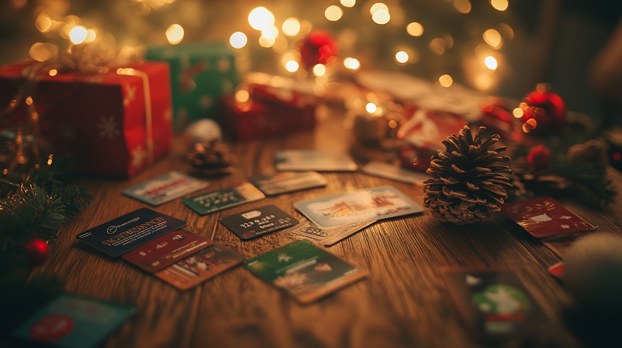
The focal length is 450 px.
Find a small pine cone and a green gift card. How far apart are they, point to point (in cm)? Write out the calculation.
Small pine cone: at (466, 179), depth: about 28.1 cm
Green gift card: at (305, 271), depth: about 24.7 cm
Offset in the image plane: about 11.3 cm
Depth offset = 28.1 - 24.7 = 3.4 cm
Total distance = sqrt(offset in the image plane^2 + depth offset^2) = sqrt(11.3^2 + 3.4^2) = 11.8 cm
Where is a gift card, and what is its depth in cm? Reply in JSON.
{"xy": [358, 206], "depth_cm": 31.8}
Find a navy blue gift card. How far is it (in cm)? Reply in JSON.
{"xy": [130, 231], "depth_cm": 27.8}
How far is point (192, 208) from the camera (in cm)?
31.0
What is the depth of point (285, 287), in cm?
23.6
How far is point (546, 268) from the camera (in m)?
0.255
